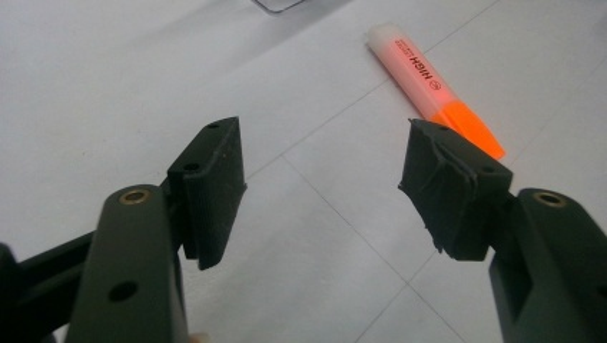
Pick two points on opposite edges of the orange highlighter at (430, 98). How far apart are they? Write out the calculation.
True size ≈ 2.3 cm
Endpoints: (418, 109), (446, 84)
Size in the image = √((446 − 418)² + (109 − 84)²) = 38 px
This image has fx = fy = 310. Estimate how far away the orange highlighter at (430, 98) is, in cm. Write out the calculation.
Depth = focal length × true size ÷ size in the image = 310 × 2.3 ÷ 38 = 18.8 cm
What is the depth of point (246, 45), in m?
0.216
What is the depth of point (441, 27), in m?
0.241
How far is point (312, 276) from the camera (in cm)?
14.4
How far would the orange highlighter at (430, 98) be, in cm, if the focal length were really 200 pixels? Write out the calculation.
Depth = focal length × true size ÷ size in the image = 200 × 2.3 ÷ 38 = 12.1 cm
